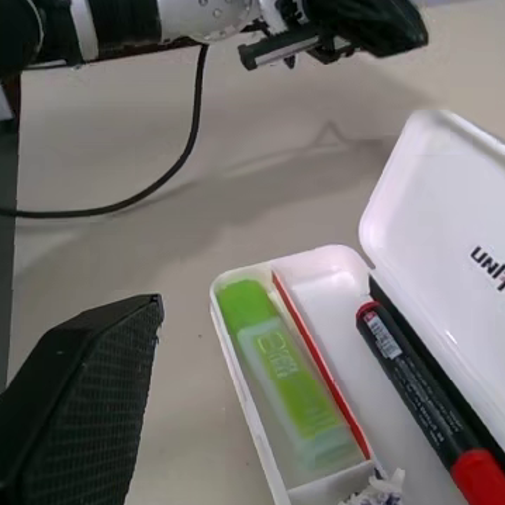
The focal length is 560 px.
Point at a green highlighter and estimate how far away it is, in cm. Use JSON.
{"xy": [310, 418], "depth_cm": 23.4}
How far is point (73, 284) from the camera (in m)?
0.333
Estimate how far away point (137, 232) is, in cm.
37.0
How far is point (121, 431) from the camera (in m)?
0.080
